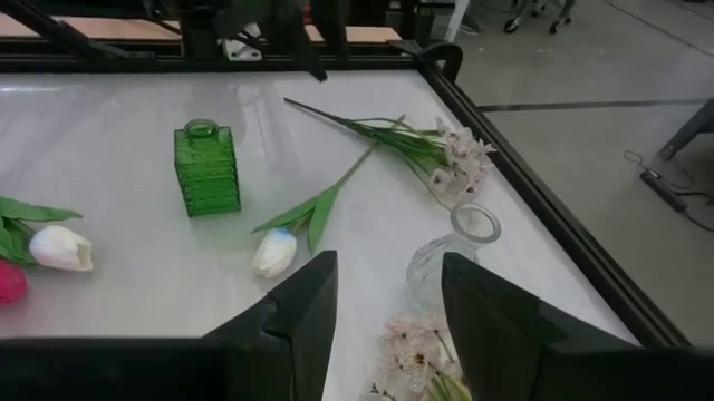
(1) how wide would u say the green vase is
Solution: around 49 mm
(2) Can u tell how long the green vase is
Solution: around 91 mm
